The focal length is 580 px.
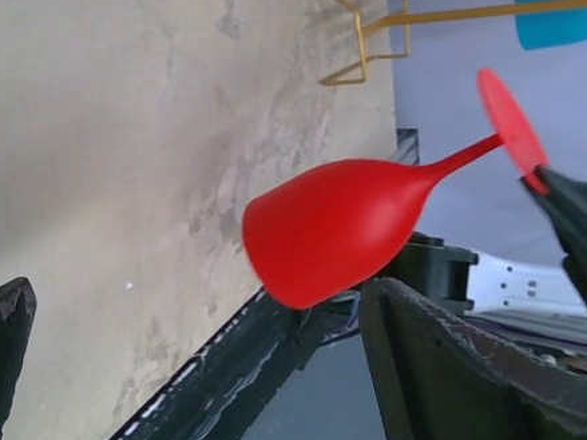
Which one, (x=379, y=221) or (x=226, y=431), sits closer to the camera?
(x=379, y=221)

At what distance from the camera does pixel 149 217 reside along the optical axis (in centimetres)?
41.5

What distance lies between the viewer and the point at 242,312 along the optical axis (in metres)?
0.538

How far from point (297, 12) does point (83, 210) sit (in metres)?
0.315

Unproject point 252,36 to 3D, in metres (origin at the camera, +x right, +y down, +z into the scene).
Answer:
(-0.037, -0.162, 0.500)

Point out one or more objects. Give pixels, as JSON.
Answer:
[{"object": "glass", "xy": [345, 229]}]

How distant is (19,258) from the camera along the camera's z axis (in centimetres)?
32.4

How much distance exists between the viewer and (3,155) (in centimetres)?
30.7

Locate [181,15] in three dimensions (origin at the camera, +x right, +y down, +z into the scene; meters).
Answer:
(-0.085, -0.154, 0.418)

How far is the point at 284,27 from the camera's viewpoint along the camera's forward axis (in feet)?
1.779

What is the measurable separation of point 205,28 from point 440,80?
475 millimetres

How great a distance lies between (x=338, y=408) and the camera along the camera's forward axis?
74.5 centimetres

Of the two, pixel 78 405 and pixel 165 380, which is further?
pixel 165 380

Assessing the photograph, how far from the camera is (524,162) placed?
29.6 centimetres

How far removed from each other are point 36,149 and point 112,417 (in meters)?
0.204

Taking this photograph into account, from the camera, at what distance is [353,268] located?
0.350 metres

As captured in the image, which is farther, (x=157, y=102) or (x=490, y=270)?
(x=490, y=270)

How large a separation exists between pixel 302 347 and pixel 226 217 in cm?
20.5
